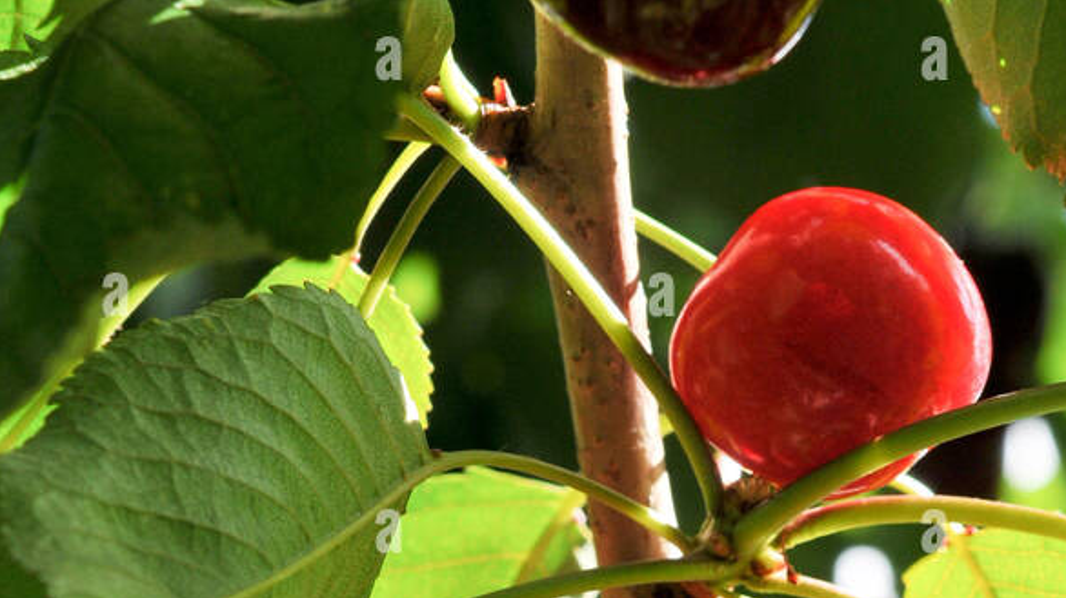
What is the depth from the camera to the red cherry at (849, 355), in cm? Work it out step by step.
Opposite edges: (674, 390), (962, 263)
True size across the line of sight ~ 2.4 cm
Size in pixels = sqrt((962 - 674)**2 + (390 - 263)**2) = 315 px
Focal length ~ 5230 px
Distance = focal length * true size / size in pixels = 5230 * 2.4 / 315 = 39.8 cm
